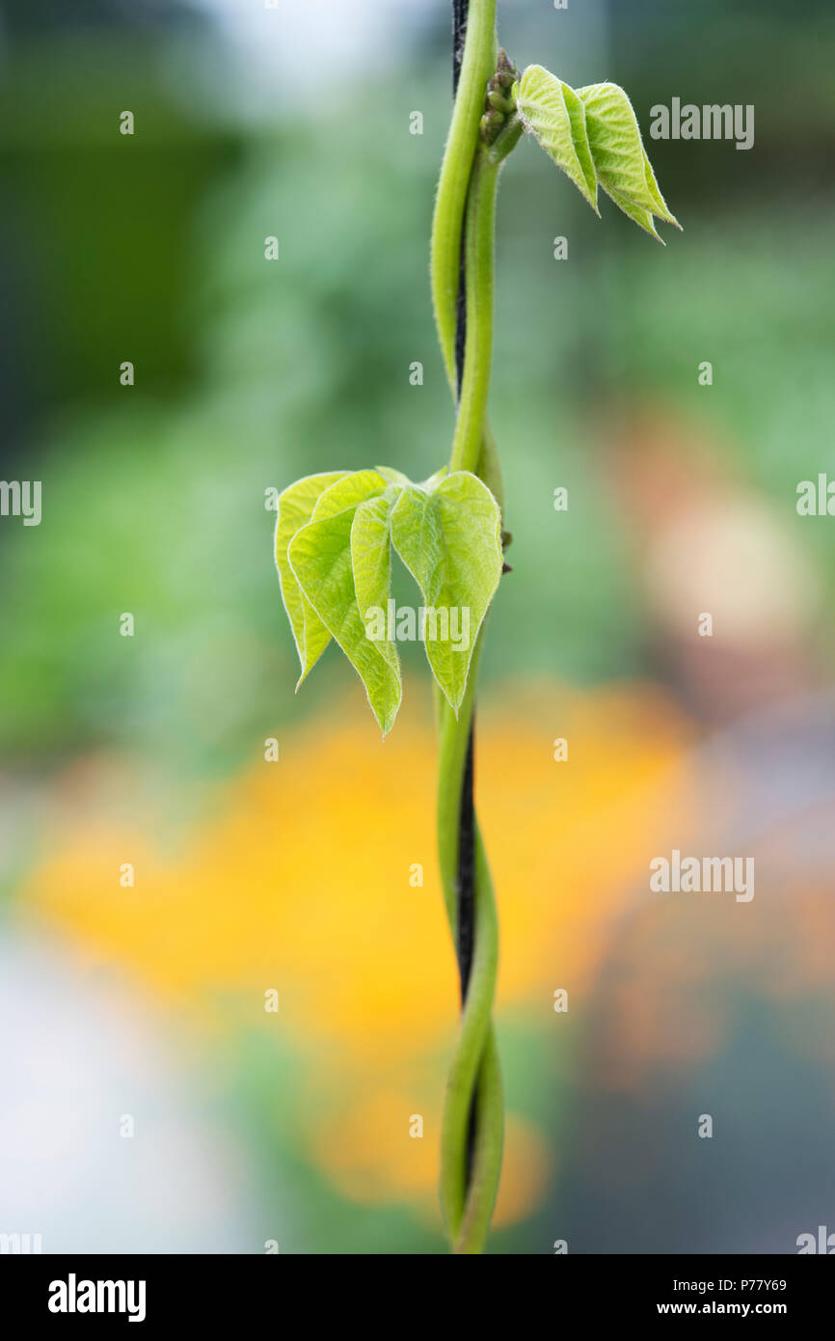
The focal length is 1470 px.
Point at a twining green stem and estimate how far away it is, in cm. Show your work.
Position in the image: (476, 1011)
Endpoints: (467, 1246), (485, 82)
Size in the image = √((485 − 467)² + (1246 − 82)²) = 1164 px
Actual size ≈ 16.7 cm
Distance from the camera = focal length × actual size / size in the image = 1470 × 16.7 / 1164 = 21.1 cm
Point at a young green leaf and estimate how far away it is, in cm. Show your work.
Position in the image: (339, 584)
Endpoints: (336, 481), (385, 734)
Size in the image = √((385 − 336)² + (734 − 481)²) = 258 px
Actual size ≈ 3.3 cm
Distance from the camera = focal length × actual size / size in the image = 1470 × 3.3 / 258 = 18.8 cm
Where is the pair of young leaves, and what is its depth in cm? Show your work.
Position in the image: (360, 567)
Endpoints: (289, 621), (497, 503)
Size in the image = √((497 − 289)² + (621 − 503)²) = 239 px
Actual size ≈ 3.1 cm
Distance from the camera = focal length × actual size / size in the image = 1470 × 3.1 / 239 = 19.1 cm
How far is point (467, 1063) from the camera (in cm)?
21.2
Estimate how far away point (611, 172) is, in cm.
19.1
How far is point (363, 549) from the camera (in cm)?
18.5
